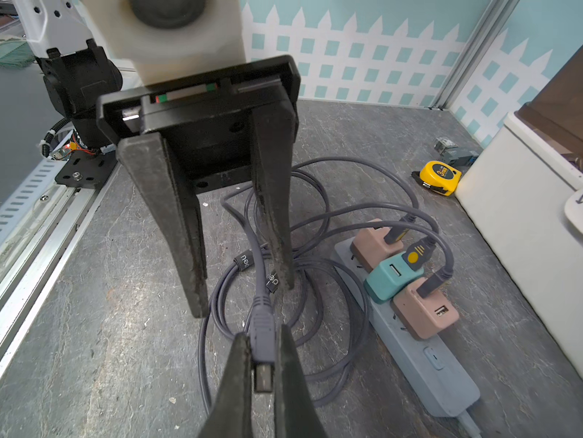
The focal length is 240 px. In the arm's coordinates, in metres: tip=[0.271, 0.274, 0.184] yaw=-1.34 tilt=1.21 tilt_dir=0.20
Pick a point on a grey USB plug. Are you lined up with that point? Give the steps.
Grey USB plug: pixel (262, 360)
Spot straight below the gripper: (258, 352)
Offset right in the picture ~ 0.000 m
Offset up in the picture ~ -0.005 m
Picture right, in the arm's axes = (cos(yaw), sin(yaw)) = (cos(-1.34), sin(-1.34)) = (0.229, -0.973)
Picture up, in the arm's axes = (-sin(yaw), cos(yaw)) = (0.973, 0.229)
Move = offset right * picture right + offset up * picture up = 0.000 * (0.229, -0.973) + (-0.005) * (0.973, 0.229) = (-0.005, -0.001) m
Target = tip + move = (0.271, 0.274) + (-0.005, -0.001) = (0.266, 0.273) m
Distance to move = sqrt((-0.005)**2 + (-0.001)**2) = 0.005 m
Lined up (within 0.02 m)? 0.005 < 0.02, so yes
